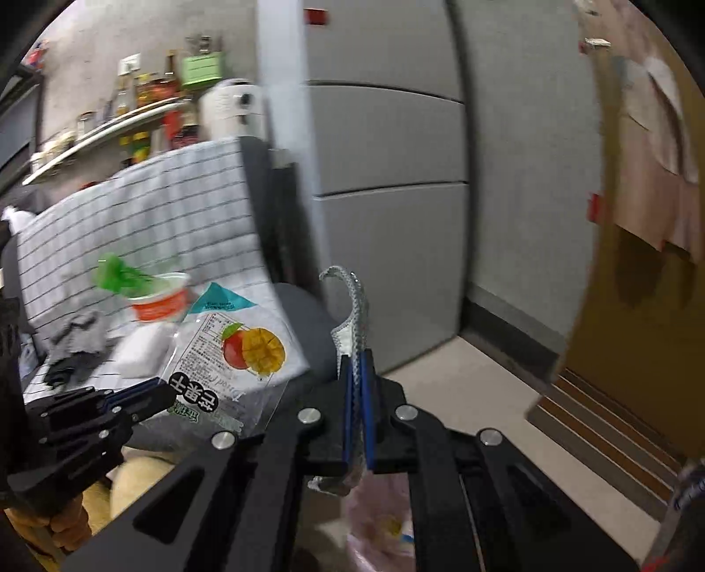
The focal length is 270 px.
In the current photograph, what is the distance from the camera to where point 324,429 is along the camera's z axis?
7.7cm

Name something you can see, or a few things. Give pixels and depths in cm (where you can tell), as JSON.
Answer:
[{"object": "wooden door", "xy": [639, 308]}, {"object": "grey fridge", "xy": [387, 176], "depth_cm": 61.9}]

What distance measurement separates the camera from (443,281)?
866 mm

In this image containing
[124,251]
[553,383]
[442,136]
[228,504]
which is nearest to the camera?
[228,504]

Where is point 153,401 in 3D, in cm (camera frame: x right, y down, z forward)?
(-13.0, 6.9, 13.4)

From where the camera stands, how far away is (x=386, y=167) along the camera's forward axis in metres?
0.607

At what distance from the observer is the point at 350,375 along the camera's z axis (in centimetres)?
10.6

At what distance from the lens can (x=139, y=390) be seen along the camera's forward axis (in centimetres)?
13.4

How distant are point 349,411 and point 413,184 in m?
0.692

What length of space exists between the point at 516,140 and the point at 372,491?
949 mm

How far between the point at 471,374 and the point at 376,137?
79.8cm

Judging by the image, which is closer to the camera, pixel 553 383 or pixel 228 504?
pixel 228 504

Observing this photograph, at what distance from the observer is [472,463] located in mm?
63

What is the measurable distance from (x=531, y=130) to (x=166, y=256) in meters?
1.009

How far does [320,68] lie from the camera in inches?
17.00

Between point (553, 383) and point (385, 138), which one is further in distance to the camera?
point (553, 383)

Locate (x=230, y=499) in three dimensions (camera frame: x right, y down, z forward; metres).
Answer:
(-0.032, 0.053, 0.051)

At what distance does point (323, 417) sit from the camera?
8.0 cm
